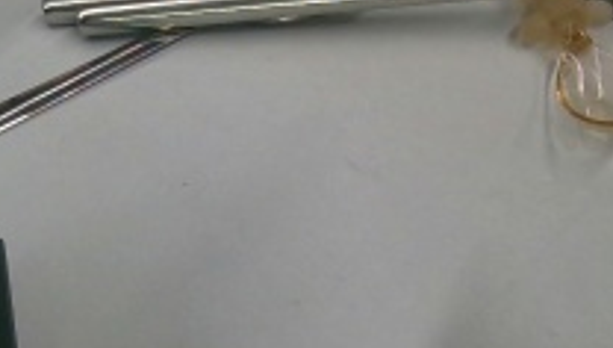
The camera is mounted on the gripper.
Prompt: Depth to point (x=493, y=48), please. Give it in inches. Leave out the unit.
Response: 8

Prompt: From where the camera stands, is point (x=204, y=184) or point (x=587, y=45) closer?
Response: point (x=204, y=184)

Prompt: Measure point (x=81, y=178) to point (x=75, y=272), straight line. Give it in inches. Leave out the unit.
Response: 1

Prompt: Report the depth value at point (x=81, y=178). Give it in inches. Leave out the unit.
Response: 6

